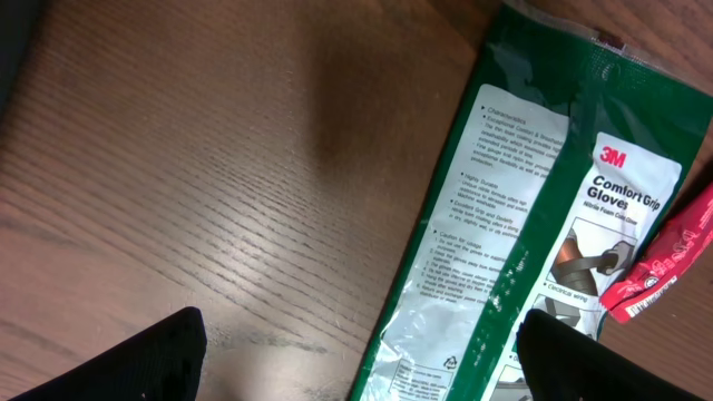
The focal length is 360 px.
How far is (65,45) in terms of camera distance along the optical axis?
175 mm

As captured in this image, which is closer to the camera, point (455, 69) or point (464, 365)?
point (455, 69)

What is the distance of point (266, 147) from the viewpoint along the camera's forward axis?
191mm

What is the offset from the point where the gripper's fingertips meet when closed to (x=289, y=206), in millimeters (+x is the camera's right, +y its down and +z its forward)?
(-38, -31, 103)

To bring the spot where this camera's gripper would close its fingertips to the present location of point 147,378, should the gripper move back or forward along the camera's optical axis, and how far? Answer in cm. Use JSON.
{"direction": "back", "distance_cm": 2.2}

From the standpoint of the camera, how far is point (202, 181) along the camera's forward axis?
0.633 ft

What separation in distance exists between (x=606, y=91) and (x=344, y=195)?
5.86 inches

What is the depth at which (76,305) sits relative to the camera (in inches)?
8.02

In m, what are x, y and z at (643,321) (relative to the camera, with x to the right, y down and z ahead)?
(0.179, 0.076, 0.226)

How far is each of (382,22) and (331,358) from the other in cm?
19.1

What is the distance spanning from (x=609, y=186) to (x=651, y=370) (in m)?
0.14

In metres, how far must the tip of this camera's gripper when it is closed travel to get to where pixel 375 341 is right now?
0.12

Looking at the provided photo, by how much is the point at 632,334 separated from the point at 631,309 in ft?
0.10

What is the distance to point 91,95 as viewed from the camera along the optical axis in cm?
18.1

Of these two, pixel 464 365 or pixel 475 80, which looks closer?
pixel 475 80

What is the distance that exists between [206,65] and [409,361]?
195 mm

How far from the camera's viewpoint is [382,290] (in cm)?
21.1

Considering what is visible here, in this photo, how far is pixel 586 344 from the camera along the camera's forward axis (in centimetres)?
7.1

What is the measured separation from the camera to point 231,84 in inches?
7.22

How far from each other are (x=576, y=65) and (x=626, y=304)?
0.14 meters

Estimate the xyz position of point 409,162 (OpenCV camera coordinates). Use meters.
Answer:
(0.027, -0.021, 0.197)

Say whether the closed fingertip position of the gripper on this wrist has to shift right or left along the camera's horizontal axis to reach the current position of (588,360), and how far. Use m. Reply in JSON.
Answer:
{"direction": "right", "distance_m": 0.043}

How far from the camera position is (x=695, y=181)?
0.21m

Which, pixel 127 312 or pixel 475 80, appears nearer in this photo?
pixel 475 80

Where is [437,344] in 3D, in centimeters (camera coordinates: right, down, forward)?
(4.5, 8.3, 20.8)
